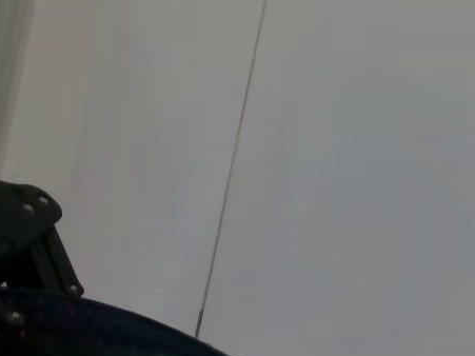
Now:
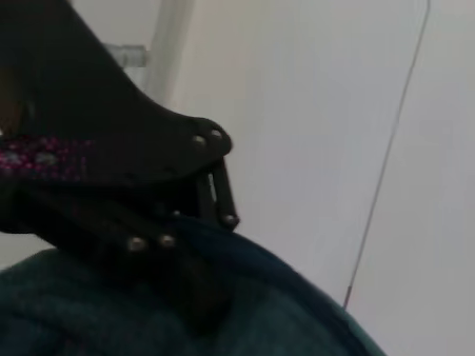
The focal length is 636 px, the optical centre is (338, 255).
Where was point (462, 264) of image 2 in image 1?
[303, 285]
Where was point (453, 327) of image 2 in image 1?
[298, 348]
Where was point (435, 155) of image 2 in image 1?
[270, 176]
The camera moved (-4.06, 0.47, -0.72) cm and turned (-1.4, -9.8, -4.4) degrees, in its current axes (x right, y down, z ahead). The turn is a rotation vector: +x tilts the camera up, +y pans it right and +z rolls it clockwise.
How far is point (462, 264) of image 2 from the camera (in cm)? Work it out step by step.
Match in image 1: (303, 285)
Lens distortion: small
With the camera's turn undone = (303, 285) rotated by (1.4, 9.8, 4.4) degrees = (410, 271)
Shift in x = 410 - 462 = -52 px
Pixels from centre = 410 - 338 = 72 px
Depth = (focal length × move right - pixels from centre × move ahead) / shift = (636 × (-4.06) - 72 × (-0.72)) / (-52) = (-2582.16 - (-51.84)) / (-52) = -2530.32 / (-52) = 48.7 cm
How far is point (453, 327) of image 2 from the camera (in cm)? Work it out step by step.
Match in image 1: (298, 348)
Lens distortion: small
With the camera's turn undone = (298, 348) rotated by (1.4, 9.8, 4.4) degrees = (401, 333)
Shift in x = 401 - 453 = -52 px
Pixels from centre = 401 - 338 = 63 px
Depth = (focal length × move right - pixels from centre × move ahead) / shift = (636 × (-4.06) - 63 × (-0.72)) / (-52) = (-2582.16 - (-45.36)) / (-52) = -2536.8 / (-52) = 48.8 cm
